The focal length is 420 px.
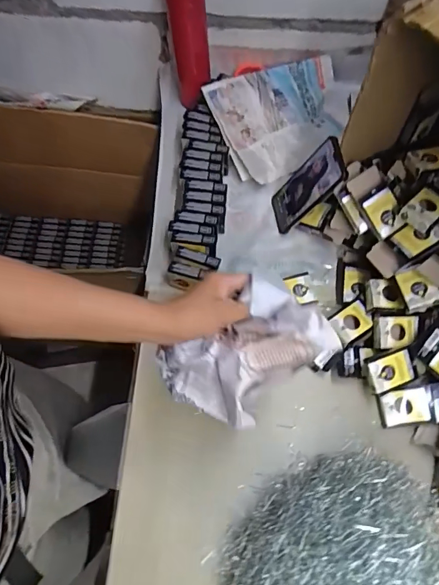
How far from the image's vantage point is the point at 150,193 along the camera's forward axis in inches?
42.17

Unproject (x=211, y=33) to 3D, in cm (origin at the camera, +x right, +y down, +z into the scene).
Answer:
(-1.1, -48.8, 85.1)

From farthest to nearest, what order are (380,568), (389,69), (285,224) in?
1. (285,224)
2. (389,69)
3. (380,568)

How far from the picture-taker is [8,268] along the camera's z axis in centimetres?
42.5

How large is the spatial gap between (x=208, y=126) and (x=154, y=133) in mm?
183

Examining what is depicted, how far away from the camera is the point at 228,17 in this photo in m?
0.821

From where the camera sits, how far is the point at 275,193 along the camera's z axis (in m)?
0.777

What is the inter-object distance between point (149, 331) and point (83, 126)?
0.659m

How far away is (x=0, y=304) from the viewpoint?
420mm

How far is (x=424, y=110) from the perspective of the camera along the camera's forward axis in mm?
643

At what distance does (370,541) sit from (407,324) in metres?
0.317

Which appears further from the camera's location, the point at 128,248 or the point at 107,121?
the point at 128,248

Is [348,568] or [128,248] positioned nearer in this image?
[348,568]

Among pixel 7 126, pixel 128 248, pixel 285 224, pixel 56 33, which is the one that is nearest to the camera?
pixel 285 224

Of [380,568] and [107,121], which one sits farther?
[107,121]

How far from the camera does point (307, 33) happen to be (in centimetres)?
82.8

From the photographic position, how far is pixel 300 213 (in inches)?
27.69

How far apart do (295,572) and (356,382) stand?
11.18 inches

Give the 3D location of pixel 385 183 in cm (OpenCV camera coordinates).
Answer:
(25.2, -16.2, 64.2)

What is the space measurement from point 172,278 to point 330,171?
29.0 cm

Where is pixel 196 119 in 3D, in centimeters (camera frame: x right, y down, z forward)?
(-3.7, -30.5, 78.8)

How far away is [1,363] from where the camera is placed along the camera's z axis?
0.417 m

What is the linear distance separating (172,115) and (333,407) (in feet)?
2.141
